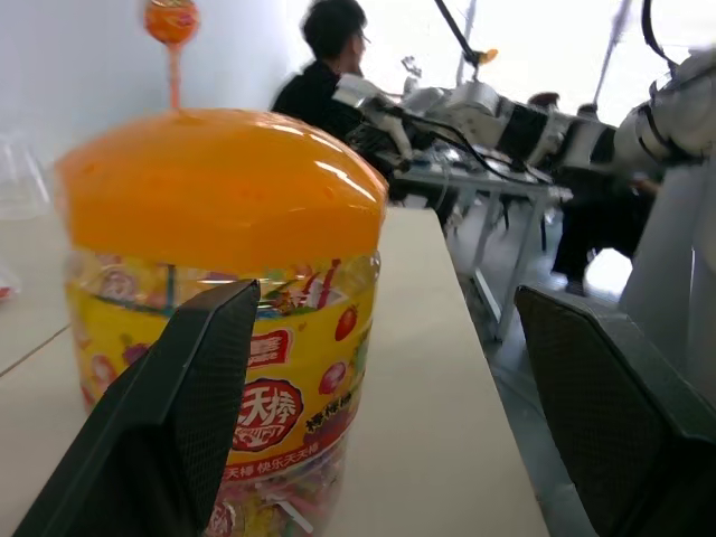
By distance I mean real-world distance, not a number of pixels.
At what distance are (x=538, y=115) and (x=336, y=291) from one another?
0.365 meters

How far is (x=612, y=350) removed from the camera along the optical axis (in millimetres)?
68

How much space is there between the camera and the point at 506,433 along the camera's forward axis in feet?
1.095

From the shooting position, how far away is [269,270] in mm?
141

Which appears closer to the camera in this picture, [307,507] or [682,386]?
[682,386]

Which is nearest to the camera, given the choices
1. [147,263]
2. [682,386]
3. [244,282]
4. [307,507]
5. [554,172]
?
[682,386]

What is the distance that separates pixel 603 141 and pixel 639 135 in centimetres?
3.7

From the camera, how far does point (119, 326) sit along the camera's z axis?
14.4cm

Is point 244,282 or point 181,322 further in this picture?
point 244,282

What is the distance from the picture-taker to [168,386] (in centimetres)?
6.0

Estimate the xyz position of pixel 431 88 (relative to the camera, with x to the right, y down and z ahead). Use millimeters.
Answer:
(79, -192, 462)

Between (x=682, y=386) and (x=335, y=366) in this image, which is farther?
(x=335, y=366)

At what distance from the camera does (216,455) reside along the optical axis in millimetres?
73

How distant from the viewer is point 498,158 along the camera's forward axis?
0.471m

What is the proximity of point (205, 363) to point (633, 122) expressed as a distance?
1.430ft

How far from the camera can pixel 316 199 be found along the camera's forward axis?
0.143 metres

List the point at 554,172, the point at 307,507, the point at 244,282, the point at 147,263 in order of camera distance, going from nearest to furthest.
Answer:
the point at 244,282 < the point at 147,263 < the point at 307,507 < the point at 554,172

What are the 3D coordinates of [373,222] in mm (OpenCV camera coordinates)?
(6, -18, 165)

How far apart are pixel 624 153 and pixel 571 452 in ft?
1.323

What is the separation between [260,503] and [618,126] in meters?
0.422

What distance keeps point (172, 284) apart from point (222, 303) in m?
0.069

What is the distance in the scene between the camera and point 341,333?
0.167 m

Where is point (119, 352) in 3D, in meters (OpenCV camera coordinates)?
(-0.080, 0.028, 0.148)
